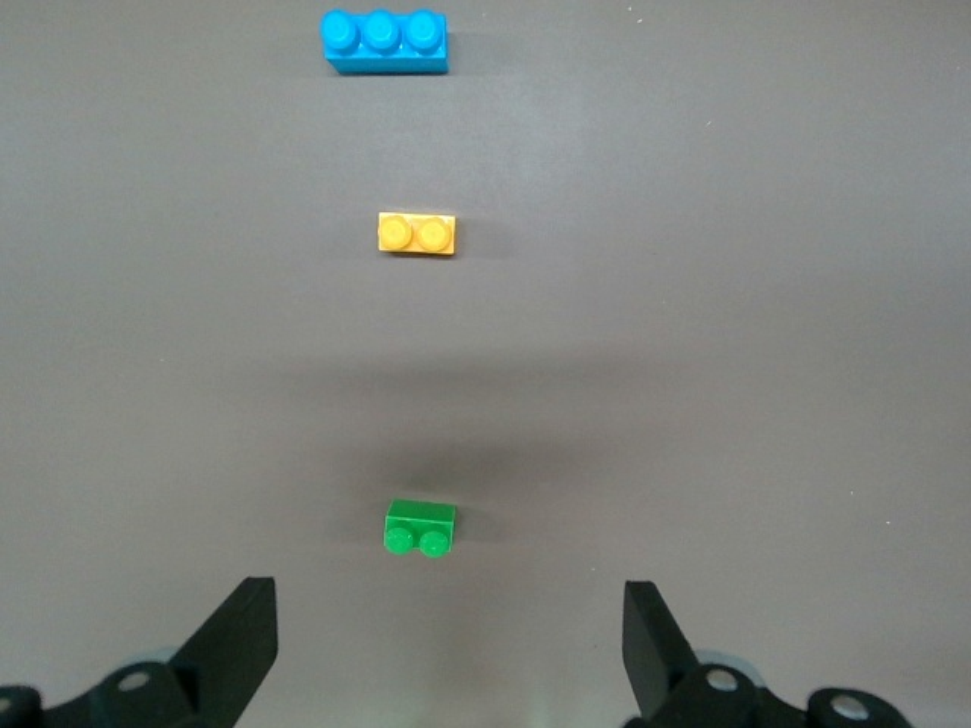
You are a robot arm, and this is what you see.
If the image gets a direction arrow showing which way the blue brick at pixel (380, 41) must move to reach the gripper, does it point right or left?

right

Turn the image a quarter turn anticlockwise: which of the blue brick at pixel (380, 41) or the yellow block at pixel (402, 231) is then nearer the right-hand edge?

the yellow block

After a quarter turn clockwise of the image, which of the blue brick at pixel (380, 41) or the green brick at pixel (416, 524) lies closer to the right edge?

the blue brick

